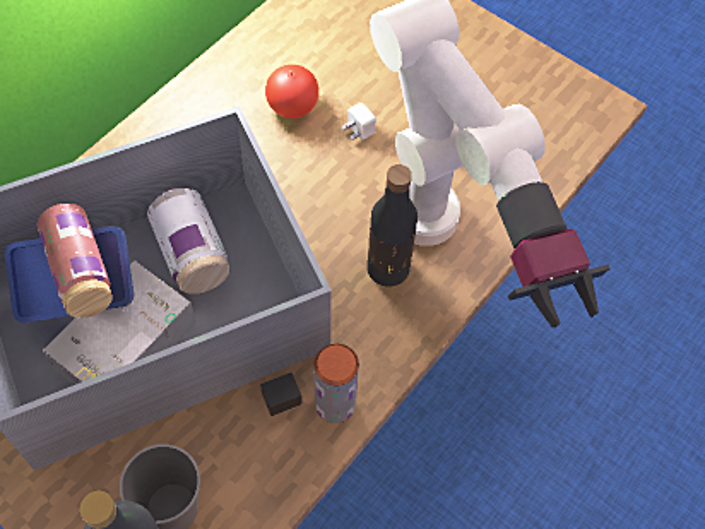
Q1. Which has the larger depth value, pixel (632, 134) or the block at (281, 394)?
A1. Farther: pixel (632, 134)

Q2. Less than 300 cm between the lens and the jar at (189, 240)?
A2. yes

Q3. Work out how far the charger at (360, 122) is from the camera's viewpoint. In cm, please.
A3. Its depth is about 144 cm.

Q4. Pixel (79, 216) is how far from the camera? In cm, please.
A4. It's 123 cm away.

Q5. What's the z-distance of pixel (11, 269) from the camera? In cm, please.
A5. Depth: 127 cm.

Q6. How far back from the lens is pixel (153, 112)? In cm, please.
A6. Roughly 149 cm.

